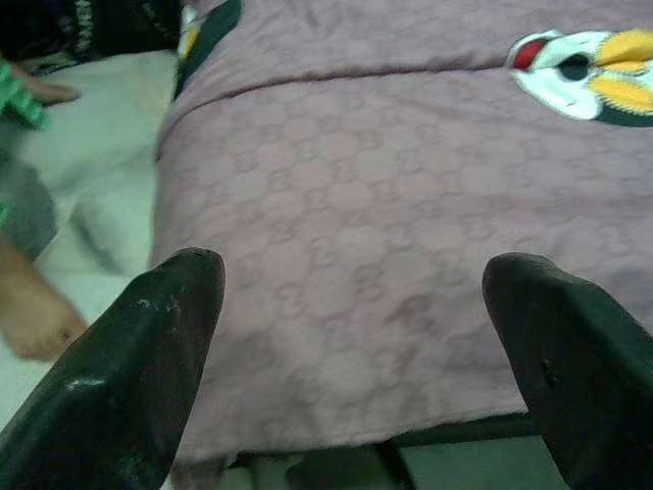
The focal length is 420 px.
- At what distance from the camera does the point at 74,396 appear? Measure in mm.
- 53 mm
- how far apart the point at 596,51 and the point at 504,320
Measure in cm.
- 23.2 cm
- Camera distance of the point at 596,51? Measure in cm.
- 24.3 cm
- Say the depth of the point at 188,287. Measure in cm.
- 7.8 cm
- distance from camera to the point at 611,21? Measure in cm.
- 26.3 cm
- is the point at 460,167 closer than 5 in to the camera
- no
